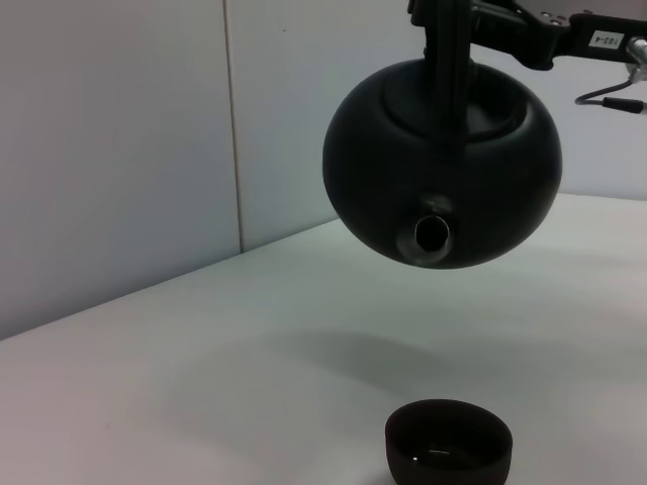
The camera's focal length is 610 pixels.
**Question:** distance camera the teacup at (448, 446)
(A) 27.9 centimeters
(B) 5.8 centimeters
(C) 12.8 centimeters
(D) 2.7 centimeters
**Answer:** (A)

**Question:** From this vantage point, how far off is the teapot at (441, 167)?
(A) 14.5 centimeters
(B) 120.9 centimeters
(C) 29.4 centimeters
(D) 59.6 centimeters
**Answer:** (C)

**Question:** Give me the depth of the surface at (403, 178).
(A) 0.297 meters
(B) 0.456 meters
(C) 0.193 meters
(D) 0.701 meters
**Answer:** (A)

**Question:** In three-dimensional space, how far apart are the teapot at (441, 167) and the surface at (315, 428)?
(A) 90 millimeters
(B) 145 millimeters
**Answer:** (B)

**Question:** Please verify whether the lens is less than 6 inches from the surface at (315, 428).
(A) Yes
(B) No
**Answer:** (B)

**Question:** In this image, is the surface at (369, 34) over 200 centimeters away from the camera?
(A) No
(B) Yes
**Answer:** (A)

